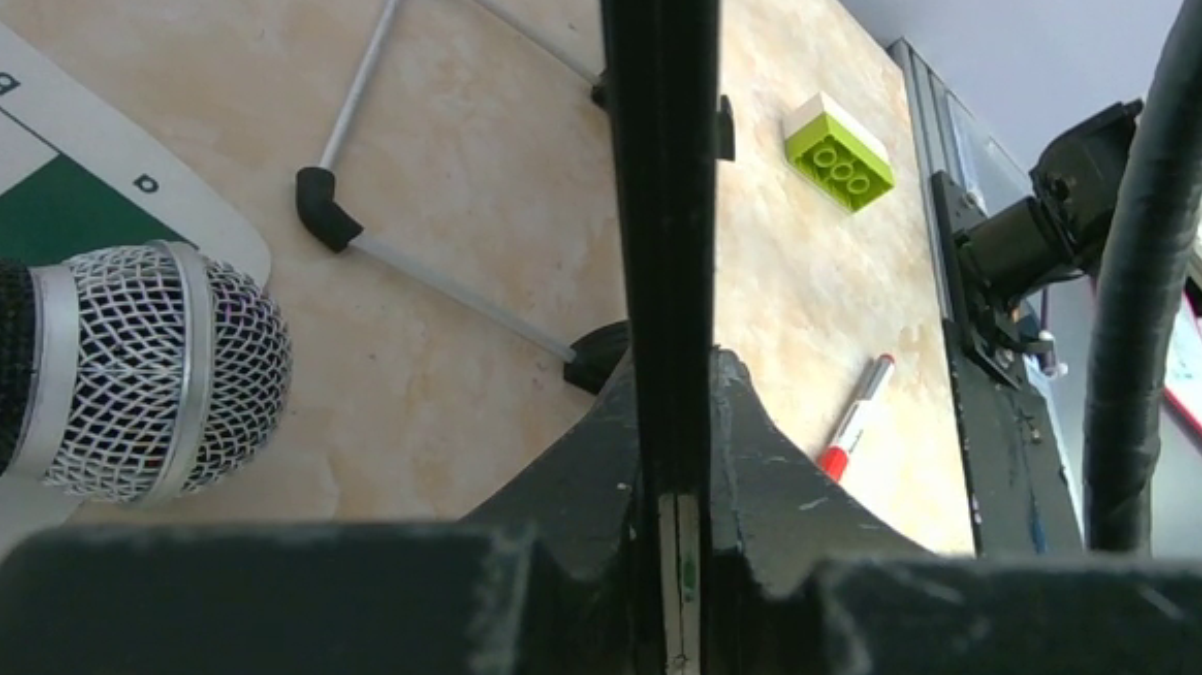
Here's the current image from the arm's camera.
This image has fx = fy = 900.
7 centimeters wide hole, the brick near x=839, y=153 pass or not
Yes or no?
Yes.
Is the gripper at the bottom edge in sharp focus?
No, it's blurry
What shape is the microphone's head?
Rounded, like a ball
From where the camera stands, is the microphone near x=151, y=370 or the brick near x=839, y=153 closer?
The microphone.
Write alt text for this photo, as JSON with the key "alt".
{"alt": "A robot gripper above a beige tabletop with a microphone, a toy brick, a red and white marker and a chessboard corner."}
